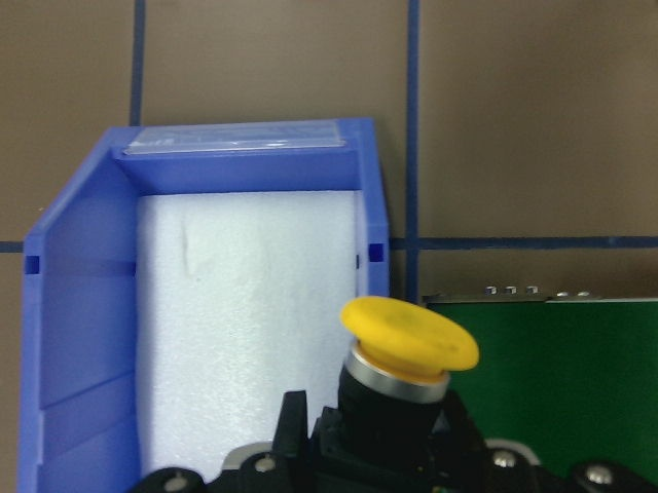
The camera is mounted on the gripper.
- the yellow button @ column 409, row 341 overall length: 39 mm
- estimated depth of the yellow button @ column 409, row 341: 130 mm
